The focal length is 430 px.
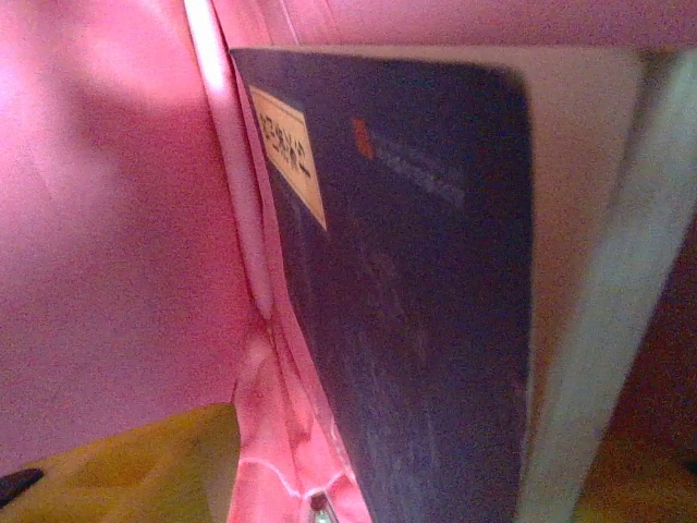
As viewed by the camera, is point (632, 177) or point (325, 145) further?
point (325, 145)

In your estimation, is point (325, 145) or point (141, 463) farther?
point (325, 145)

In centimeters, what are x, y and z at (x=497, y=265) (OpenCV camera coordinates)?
(1.7, 0.0, 4.9)

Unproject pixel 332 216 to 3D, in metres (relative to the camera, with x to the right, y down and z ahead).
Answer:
(-0.004, -0.012, 0.103)

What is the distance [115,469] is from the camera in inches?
2.83

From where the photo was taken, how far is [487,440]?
0.061 meters

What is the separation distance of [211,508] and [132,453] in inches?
0.73

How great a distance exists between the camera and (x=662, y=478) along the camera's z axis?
5.9 cm

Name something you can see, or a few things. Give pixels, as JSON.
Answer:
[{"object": "yellow label", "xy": [290, 150]}]

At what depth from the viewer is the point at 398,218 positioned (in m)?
0.069

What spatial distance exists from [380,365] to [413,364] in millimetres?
22

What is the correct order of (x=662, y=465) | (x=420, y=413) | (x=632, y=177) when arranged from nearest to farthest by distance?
1. (x=632, y=177)
2. (x=662, y=465)
3. (x=420, y=413)

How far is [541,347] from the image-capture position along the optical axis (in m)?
0.046

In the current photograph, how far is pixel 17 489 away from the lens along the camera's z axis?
0.198 feet

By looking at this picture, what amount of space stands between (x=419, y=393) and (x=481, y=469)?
1.9 centimetres

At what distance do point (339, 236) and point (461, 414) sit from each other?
0.051 m

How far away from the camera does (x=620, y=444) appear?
0.226 feet

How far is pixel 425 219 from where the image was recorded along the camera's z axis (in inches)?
2.40
